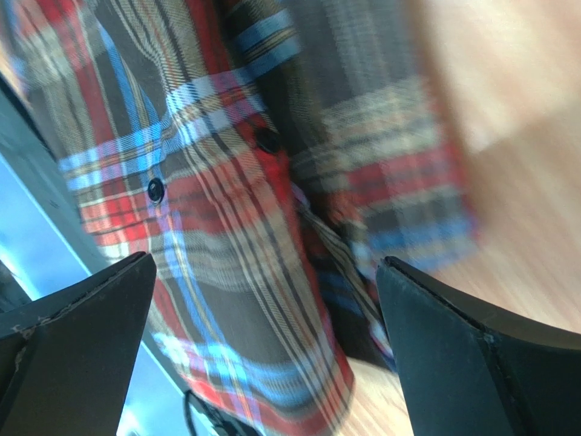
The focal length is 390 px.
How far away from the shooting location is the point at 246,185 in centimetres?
16.5

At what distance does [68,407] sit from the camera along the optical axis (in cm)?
8.5

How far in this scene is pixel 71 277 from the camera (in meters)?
0.537

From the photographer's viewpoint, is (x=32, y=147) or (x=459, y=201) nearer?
(x=459, y=201)

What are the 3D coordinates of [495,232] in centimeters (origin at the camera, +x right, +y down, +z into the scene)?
(8.3, 0.6, 16.3)

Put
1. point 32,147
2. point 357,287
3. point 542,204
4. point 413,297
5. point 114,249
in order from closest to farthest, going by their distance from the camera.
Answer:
1. point 413,297
2. point 542,204
3. point 357,287
4. point 114,249
5. point 32,147

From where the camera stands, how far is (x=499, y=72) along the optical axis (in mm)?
135

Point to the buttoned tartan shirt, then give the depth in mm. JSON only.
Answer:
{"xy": [227, 208], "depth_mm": 165}

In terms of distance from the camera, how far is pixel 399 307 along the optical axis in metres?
0.125

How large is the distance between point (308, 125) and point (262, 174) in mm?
32

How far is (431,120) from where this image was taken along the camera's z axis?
15.3 cm

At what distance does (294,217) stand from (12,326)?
0.122m

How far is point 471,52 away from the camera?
137 millimetres

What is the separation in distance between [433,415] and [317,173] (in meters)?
0.113

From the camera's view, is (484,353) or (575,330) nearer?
(484,353)

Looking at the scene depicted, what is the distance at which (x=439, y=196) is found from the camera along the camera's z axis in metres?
0.162

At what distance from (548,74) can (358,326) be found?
138 mm

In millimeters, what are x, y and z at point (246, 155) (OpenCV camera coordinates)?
(-19, -26, 163)
